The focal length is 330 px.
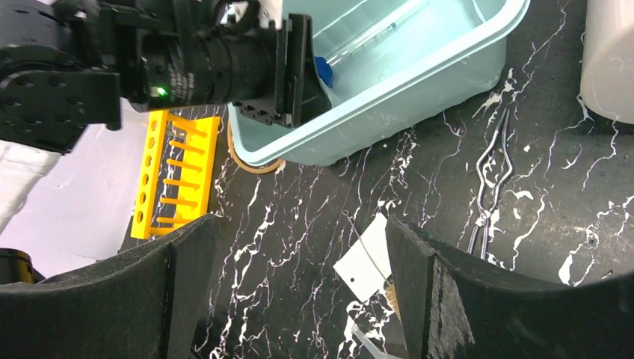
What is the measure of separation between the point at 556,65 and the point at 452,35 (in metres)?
0.117

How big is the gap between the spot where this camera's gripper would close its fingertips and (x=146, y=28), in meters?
0.156

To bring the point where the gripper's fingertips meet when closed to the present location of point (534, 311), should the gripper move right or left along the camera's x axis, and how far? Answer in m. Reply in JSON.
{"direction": "right", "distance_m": 0.041}

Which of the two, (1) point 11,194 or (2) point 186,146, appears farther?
(2) point 186,146

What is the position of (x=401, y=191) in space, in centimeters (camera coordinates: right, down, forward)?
(10.3, 1.0, 39.5)

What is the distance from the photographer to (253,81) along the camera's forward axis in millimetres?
272

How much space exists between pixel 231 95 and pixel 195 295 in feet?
0.614

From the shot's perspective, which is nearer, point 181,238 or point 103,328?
point 103,328

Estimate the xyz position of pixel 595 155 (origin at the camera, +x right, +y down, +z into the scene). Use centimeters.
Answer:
(25.9, -2.6, 29.9)

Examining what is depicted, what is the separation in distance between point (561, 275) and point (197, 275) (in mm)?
329

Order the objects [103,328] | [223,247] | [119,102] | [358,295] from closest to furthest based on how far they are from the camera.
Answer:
1. [103,328]
2. [119,102]
3. [358,295]
4. [223,247]

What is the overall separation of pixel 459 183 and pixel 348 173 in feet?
0.463

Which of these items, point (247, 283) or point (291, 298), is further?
point (247, 283)

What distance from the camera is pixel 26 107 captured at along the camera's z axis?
0.176m

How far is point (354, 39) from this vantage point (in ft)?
1.511

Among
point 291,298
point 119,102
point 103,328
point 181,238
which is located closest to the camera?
point 103,328

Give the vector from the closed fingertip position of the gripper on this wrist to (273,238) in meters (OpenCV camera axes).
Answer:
(-0.059, 0.068, 0.343)

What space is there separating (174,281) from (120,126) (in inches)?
6.19

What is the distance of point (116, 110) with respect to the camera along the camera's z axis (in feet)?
0.668

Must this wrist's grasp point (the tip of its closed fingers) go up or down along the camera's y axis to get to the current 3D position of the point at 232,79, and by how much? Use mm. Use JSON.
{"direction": "up", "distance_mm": 99}

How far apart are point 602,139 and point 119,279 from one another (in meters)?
0.387

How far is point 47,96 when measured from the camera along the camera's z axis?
177 millimetres

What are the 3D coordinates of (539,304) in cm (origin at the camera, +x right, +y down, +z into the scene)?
(3.3, 1.8, 4.8)

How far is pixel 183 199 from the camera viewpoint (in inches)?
23.91

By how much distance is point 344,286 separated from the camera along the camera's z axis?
416mm

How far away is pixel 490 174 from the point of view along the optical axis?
0.344 meters

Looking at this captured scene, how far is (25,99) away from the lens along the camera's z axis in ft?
0.569
